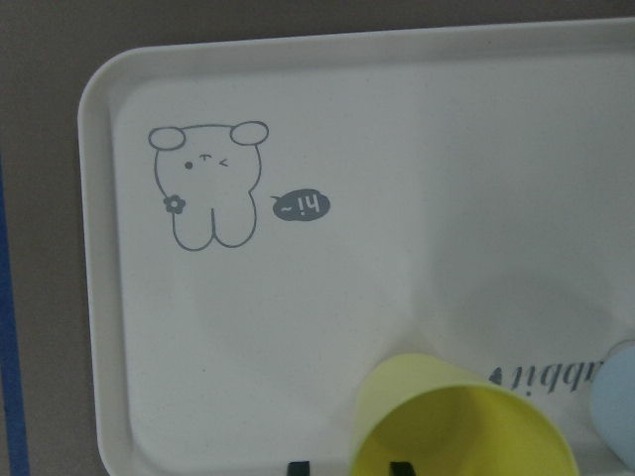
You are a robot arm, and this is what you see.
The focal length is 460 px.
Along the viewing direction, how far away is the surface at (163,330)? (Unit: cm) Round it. 23
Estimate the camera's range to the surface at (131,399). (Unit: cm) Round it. 23
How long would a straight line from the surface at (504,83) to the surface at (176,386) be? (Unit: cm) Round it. 22
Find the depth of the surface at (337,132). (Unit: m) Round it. 0.23
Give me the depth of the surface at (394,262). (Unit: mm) 231
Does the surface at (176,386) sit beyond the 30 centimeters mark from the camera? no
